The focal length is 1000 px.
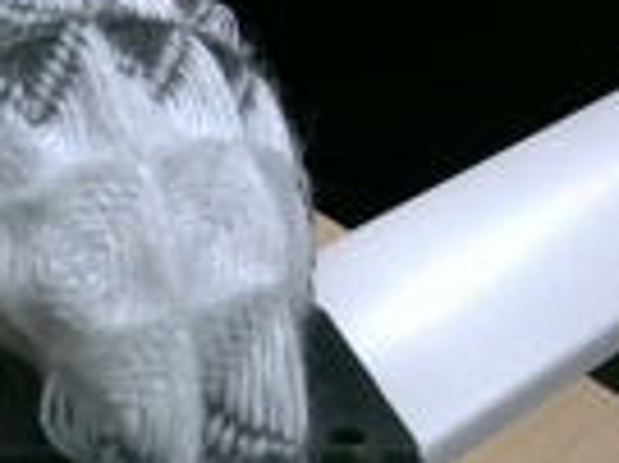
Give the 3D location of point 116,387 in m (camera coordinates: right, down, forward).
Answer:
(-0.014, 0.011, 0.072)

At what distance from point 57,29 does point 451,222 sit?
0.310 feet

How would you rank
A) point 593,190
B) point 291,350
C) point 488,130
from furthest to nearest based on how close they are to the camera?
point 488,130
point 593,190
point 291,350

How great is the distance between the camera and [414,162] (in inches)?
55.24

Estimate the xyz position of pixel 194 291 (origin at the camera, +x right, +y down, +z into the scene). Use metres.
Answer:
(-0.009, 0.005, 0.075)

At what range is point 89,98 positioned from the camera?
0.074 m

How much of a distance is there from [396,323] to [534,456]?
0.483 m

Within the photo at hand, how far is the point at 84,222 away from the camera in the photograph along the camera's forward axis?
7.3cm

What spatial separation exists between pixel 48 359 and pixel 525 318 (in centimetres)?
9.0

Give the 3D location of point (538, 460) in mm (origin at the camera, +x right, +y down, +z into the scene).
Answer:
(125, 131, 596)

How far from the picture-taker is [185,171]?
7.7 centimetres

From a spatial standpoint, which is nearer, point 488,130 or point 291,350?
point 291,350

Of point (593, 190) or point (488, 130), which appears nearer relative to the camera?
point (593, 190)

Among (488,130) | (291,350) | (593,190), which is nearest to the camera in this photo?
(291,350)

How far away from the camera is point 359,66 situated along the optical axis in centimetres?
141.7

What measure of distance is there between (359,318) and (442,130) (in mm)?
1237

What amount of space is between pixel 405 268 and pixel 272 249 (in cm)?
7.1

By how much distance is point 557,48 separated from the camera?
1.227 meters

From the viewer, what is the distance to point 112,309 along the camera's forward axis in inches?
2.85

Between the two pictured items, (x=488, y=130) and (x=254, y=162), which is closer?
(x=254, y=162)

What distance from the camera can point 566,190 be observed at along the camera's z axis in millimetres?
167

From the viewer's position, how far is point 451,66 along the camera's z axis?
4.347 feet

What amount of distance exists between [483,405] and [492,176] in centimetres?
5.0
